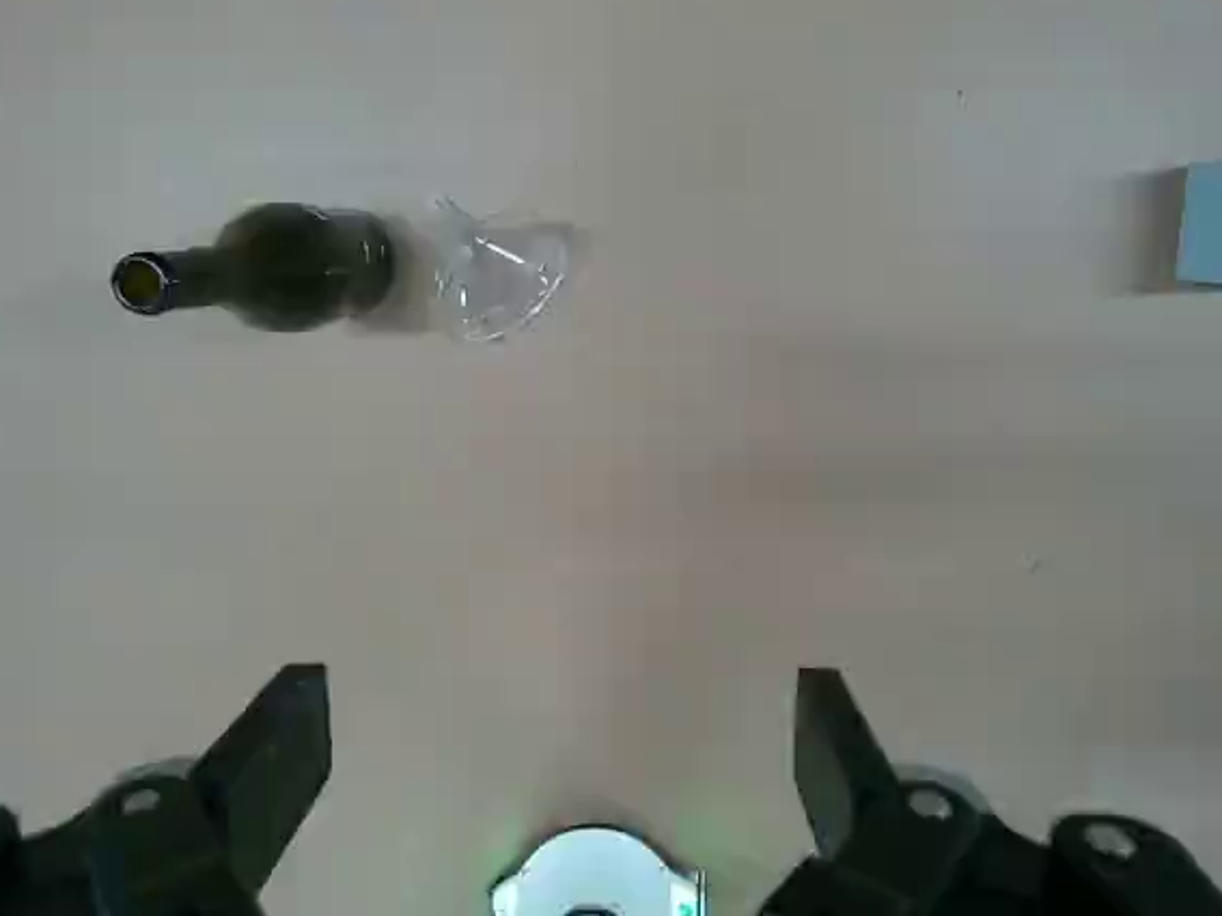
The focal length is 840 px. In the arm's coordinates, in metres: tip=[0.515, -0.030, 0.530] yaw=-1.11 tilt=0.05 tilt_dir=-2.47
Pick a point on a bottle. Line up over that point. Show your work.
Bottle: pixel (289, 266)
Where the gripper would land: (605, 360)
Gap right in the picture ≈ -0.190 m
Gap up in the picture ≈ 0.078 m
Picture right, in the arm's axes = (cos(yaw), sin(yaw)) = (cos(-1.11), sin(-1.11)) = (0.445, -0.896)
Picture up, in the arm's axes = (-sin(yaw), cos(yaw)) = (0.896, 0.445)
Move = gap right · picture right + gap up · picture up = -0.190 · (0.445, -0.896) + 0.078 · (0.896, 0.445) = (-0.015, 0.205) m
Target = tip + move = (0.515, -0.030) + (-0.015, 0.205) = (0.500, 0.175) m
Distance to move = √((-0.015)² + 0.205²) = 0.206 m
Lined up to begin with (within 0.02 m)? 0.206 ≥ 0.02, so no
